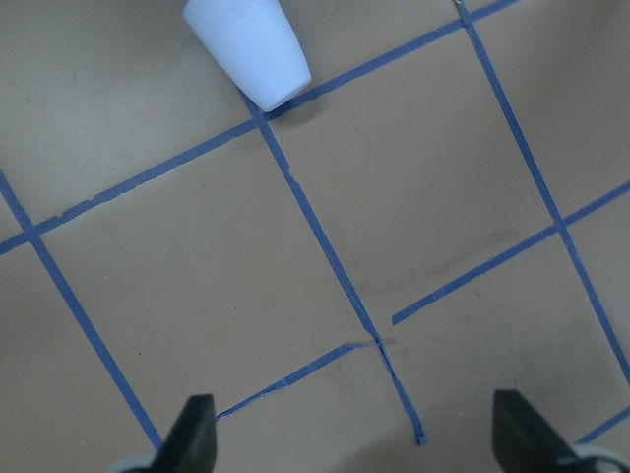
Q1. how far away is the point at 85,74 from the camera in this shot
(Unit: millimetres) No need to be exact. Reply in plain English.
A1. Looking through the camera, the point at 85,74 is about 423 millimeters away.

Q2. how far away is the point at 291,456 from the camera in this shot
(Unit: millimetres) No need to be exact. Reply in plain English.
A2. Looking through the camera, the point at 291,456 is about 469 millimeters away.

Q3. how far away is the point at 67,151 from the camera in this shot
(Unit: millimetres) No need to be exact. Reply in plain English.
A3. Looking through the camera, the point at 67,151 is about 424 millimeters away.

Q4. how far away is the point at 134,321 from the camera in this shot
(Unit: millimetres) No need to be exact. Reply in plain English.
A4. Looking through the camera, the point at 134,321 is about 440 millimeters away.

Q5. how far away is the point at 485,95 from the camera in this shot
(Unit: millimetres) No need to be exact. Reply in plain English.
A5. Looking through the camera, the point at 485,95 is about 480 millimeters away.

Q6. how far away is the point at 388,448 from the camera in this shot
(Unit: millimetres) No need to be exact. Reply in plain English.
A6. Looking through the camera, the point at 388,448 is about 484 millimeters away.

